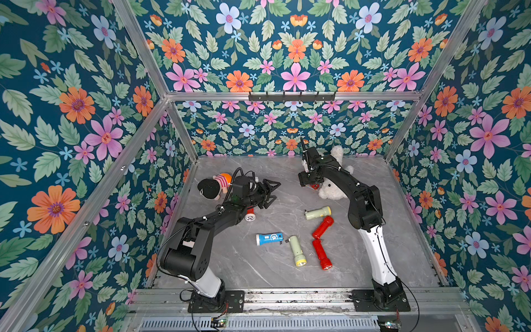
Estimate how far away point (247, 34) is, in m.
0.764
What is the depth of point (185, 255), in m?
0.467
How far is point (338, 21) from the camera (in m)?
0.734
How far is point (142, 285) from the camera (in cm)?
82.2
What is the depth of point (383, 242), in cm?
65.4
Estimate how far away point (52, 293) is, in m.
0.502
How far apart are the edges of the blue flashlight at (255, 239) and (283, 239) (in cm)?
11.9
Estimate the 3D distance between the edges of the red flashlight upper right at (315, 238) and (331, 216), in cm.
12.5
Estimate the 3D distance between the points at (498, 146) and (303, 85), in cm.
72.6
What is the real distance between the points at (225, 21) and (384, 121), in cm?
86.8
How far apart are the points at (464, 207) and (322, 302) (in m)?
0.644
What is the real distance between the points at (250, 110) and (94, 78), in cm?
58.0
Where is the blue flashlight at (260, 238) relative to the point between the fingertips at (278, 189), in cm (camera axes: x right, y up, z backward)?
-7.9, -20.8, 2.3
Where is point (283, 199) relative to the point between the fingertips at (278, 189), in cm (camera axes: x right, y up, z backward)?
2.0, -6.0, -15.2
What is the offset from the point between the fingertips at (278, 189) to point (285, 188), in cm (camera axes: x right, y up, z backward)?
3.2, -0.6, -19.3
